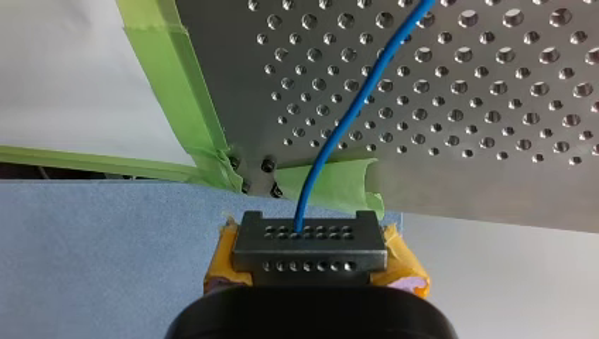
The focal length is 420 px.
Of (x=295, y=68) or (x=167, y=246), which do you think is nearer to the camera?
(x=295, y=68)

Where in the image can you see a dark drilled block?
(311, 247)

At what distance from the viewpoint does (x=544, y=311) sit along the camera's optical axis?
0.40m

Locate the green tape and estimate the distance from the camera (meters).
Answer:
(175,92), 0.302 meters

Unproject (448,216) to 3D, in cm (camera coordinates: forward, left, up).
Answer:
(32.4, -11.2, -2.7)

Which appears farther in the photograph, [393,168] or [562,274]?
[562,274]

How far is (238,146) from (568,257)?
27.5cm

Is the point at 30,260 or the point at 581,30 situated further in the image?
the point at 30,260

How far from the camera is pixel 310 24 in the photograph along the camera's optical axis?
235 mm

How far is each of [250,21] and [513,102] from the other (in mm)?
156

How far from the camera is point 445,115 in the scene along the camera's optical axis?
0.26m

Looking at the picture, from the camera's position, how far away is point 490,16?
0.679 feet

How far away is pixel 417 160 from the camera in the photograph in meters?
0.29

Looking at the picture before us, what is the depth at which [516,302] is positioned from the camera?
15.92 inches

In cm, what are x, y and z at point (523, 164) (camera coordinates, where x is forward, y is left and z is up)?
(26.9, -14.0, 1.1)

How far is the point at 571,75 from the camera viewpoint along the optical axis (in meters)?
0.22

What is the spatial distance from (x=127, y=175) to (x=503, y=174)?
0.33 metres

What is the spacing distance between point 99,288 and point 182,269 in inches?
4.77

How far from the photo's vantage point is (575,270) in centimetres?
34.8
